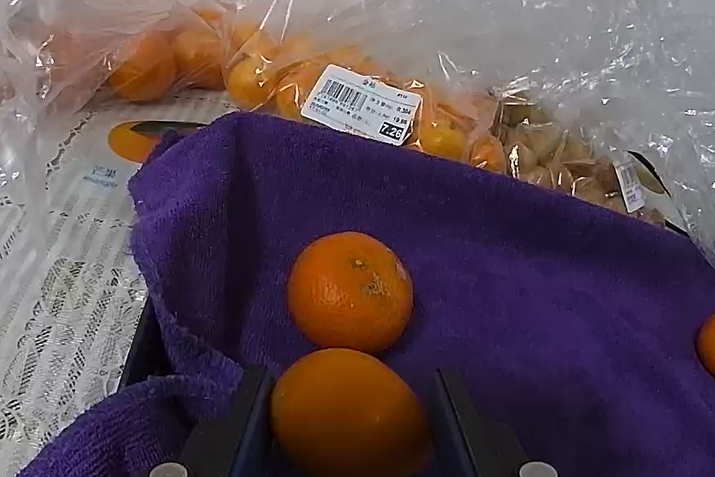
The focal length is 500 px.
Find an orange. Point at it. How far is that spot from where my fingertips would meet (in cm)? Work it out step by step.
Where the fingertips would meet: at (349, 382), depth ≈ 13.1 cm
Orange: at (348, 420), depth ≈ 10.2 cm
Forward = object depth − fingertip depth = 10.2 − 13.1 = -2.9 cm
Right of the fingertips ≈ 0.0 cm
Down from the fingertips ≈ 0.1 cm
Straight-line distance = √(forward² + right² + down²) = √((-2.9)² + 0.0² + 0.1²) = 2.9 cm
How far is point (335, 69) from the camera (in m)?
0.27
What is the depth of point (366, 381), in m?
0.11
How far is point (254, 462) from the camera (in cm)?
8.9
